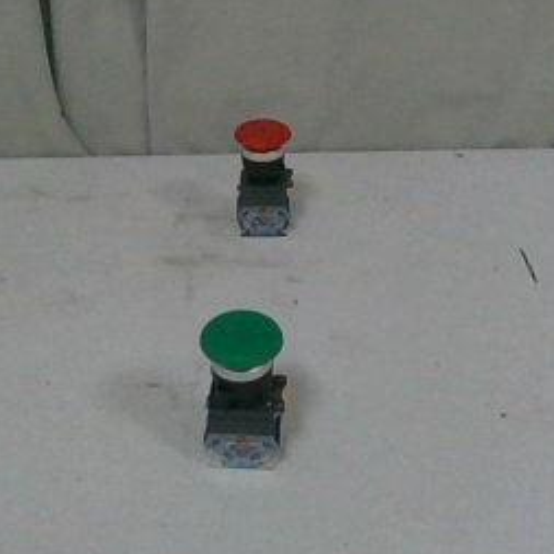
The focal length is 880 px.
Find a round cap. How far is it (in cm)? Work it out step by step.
Location: (259, 136)
Opposite edges: (235, 135), (290, 135)
Size in the image = 290 - 235 = 55 px
Real size ≈ 3.6 cm
Distance = focal length * real size / size in the image = 880 * 3.6 / 55 = 57.6 cm
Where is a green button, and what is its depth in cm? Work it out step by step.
Location: (239, 340)
Opposite edges: (205, 352), (279, 327)
Size in the image = sqrt((279 - 205)^2 + (352 - 327)^2) = 78 px
Real size ≈ 3.8 cm
Distance = focal length * real size / size in the image = 880 * 3.8 / 78 = 42.9 cm
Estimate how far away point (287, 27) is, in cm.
63.9
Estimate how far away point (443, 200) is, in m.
0.647
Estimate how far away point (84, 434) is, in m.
0.457
